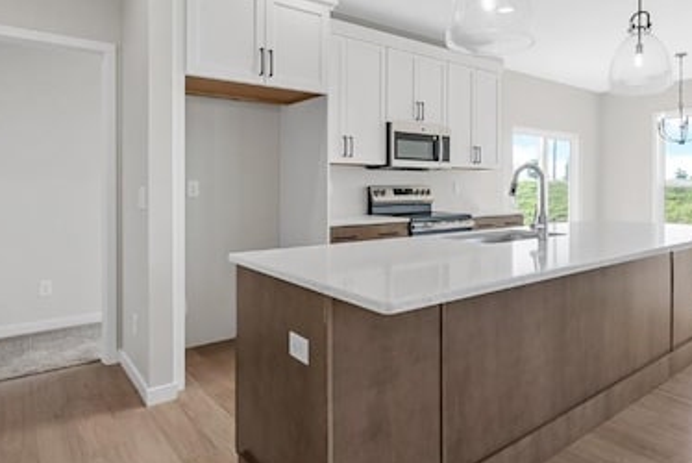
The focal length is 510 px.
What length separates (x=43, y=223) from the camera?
4573mm

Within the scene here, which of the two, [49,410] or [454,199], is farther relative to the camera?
[454,199]

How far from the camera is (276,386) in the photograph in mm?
1862

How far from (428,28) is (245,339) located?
3.84 m

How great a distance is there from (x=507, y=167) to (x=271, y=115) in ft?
10.6

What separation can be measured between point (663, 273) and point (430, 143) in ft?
7.43

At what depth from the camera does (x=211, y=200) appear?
3.95 metres

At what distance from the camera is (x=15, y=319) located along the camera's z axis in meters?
4.51

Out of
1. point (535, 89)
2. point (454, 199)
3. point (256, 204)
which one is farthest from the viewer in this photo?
point (535, 89)

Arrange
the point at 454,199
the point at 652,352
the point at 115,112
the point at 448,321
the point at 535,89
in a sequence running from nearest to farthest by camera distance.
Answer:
the point at 448,321
the point at 652,352
the point at 115,112
the point at 454,199
the point at 535,89

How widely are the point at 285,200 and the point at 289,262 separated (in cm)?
236

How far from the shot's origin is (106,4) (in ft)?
11.1

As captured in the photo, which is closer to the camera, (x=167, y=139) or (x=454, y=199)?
(x=167, y=139)

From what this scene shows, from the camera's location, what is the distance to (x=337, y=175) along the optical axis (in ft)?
14.8

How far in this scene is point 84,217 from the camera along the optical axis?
4.72 m

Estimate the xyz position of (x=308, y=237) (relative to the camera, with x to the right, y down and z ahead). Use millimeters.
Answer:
(-250, 33, 3868)

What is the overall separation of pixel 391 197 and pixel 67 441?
9.32ft

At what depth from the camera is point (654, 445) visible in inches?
87.6

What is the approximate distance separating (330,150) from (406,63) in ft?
4.02

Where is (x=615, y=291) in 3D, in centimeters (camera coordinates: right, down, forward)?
(138, 31, 249)

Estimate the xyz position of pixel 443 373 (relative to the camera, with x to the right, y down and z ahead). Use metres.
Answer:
(0.35, 0.49, 1.82)

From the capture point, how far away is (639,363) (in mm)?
2705

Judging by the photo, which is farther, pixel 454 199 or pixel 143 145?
pixel 454 199
